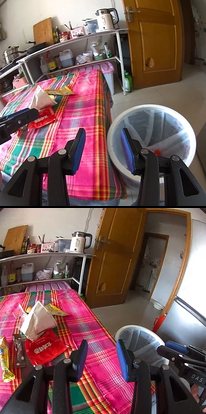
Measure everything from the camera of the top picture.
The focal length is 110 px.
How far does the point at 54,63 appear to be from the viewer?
1197 millimetres

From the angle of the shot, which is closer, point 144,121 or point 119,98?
point 144,121

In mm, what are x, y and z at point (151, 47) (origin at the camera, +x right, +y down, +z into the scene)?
(530, -619, 979)

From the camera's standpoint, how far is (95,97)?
340 millimetres

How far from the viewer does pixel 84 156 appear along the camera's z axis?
0.599 feet

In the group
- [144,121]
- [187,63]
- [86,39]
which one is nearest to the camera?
[144,121]

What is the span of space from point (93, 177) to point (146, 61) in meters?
1.22

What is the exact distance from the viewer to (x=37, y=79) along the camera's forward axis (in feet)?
3.63

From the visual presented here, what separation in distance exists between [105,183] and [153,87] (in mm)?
1321

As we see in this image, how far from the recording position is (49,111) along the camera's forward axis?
1.014ft

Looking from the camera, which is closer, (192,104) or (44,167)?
(44,167)

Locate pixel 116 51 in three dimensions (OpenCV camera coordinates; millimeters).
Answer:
(168, -642, 1208)

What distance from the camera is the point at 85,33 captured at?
0.98 metres

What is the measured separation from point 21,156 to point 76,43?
1389mm

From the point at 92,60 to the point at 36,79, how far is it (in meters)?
0.73

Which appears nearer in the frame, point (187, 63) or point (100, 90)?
point (100, 90)

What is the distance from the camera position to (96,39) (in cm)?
103.2

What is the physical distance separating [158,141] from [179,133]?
0.369ft

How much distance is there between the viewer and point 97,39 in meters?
1.03

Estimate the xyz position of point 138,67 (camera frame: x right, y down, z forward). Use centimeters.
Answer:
(40.0, -39.9, 111.9)

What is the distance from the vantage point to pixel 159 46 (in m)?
0.97

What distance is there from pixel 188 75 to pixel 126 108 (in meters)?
1.43

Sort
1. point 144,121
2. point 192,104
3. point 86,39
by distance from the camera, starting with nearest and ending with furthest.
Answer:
1. point 144,121
2. point 192,104
3. point 86,39
